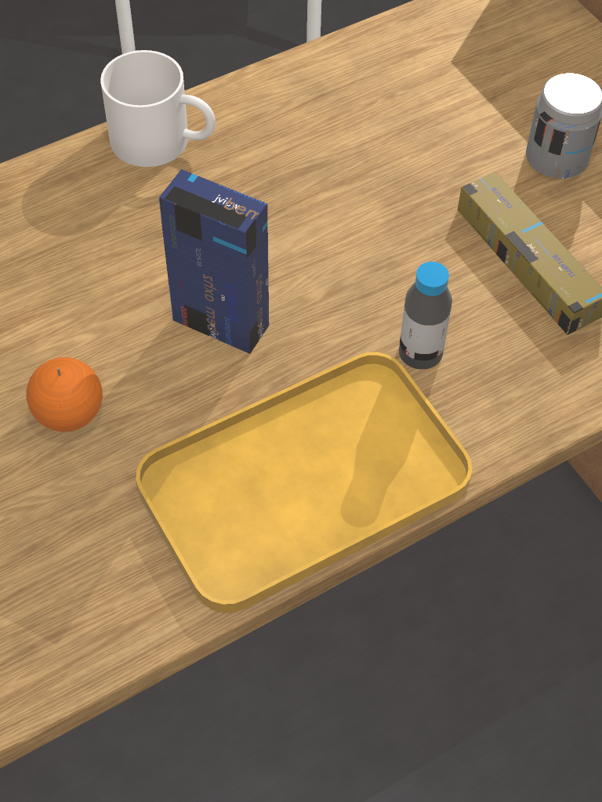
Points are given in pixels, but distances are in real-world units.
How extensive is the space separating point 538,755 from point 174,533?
0.917m

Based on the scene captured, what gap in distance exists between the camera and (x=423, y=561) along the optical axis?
6.635 feet

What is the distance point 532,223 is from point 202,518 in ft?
1.525

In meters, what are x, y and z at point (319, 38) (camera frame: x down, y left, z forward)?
(-0.432, -0.022, 1.534)

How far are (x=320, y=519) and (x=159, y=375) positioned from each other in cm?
22.4

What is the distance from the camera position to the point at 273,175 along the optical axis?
1410 millimetres

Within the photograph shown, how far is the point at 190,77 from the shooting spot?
2625mm

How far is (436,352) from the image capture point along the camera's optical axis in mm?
1249

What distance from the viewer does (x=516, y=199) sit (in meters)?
1.345

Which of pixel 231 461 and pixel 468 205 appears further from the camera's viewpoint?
pixel 468 205

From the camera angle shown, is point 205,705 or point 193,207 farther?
point 205,705

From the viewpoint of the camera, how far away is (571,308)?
126.6 cm

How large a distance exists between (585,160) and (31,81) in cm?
153.8

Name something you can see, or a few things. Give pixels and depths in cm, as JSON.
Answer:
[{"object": "box", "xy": [531, 252], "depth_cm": 130.5}, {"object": "tray", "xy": [301, 480], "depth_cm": 119.3}]

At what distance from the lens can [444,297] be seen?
119.1 cm

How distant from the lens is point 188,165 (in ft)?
4.647

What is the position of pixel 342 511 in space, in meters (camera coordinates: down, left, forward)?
(0.101, -0.038, 1.175)

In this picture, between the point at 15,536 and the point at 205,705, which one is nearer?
the point at 15,536
